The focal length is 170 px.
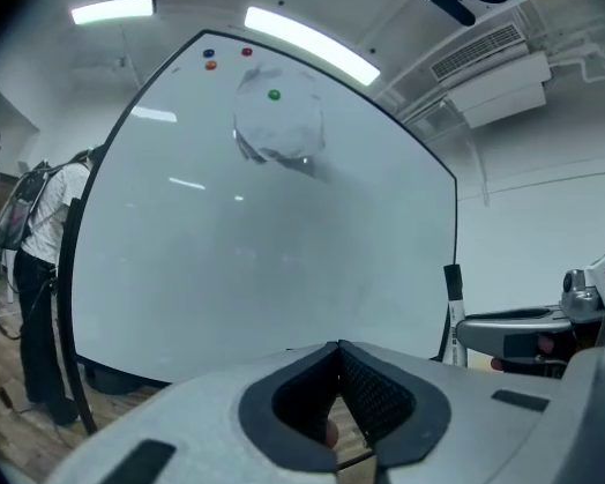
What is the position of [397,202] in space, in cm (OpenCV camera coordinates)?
(29.2, -12.7, 48.8)

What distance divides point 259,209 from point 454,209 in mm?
841

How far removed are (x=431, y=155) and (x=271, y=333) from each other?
87.2 centimetres

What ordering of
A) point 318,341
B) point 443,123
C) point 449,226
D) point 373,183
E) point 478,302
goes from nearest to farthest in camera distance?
point 318,341 < point 373,183 < point 449,226 < point 478,302 < point 443,123

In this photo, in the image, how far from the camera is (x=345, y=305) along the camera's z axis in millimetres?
399

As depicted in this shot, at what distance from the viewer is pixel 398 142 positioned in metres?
0.52

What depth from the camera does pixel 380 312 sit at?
1.422ft

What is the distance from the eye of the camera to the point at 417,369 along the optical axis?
0.178ft

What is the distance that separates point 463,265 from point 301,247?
5.387 ft

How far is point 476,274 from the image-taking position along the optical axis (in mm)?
1032

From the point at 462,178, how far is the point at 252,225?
82.62 inches

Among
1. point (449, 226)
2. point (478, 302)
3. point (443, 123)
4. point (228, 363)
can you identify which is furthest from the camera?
point (443, 123)

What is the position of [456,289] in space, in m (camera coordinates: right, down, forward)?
(0.151, 0.046, 0.128)

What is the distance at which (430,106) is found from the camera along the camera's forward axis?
1.34 m

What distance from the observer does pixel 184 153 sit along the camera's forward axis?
308 millimetres

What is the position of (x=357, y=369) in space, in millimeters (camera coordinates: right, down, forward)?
(26, 65, 73)

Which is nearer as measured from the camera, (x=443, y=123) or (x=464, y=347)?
(x=464, y=347)

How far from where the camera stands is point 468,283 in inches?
42.42

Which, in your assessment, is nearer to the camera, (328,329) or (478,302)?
(328,329)

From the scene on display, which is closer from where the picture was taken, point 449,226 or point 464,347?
point 464,347

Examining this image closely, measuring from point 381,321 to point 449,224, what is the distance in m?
0.55

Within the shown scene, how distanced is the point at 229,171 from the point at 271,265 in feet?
0.68

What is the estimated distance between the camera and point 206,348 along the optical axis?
293 mm
